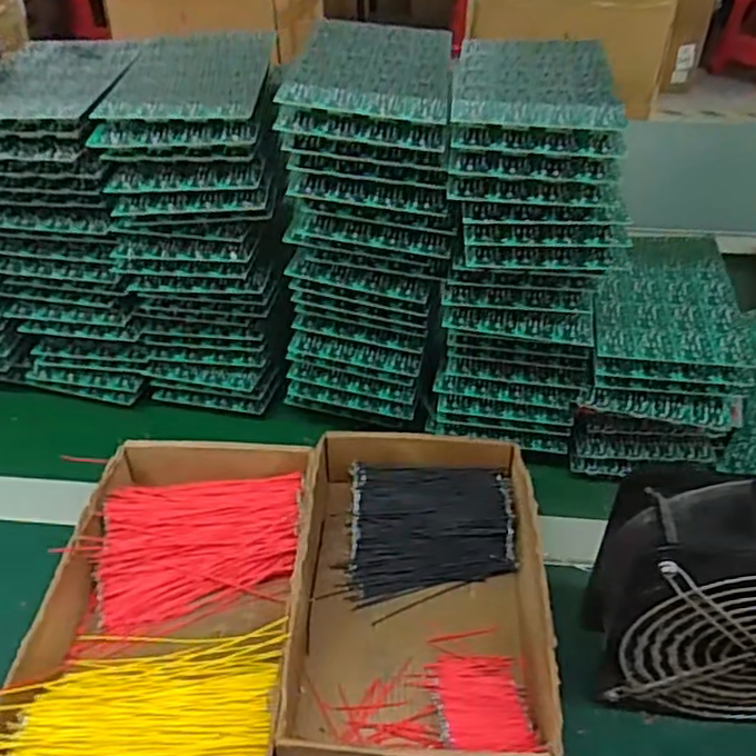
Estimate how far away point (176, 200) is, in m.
0.543
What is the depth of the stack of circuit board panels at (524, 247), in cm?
56.8
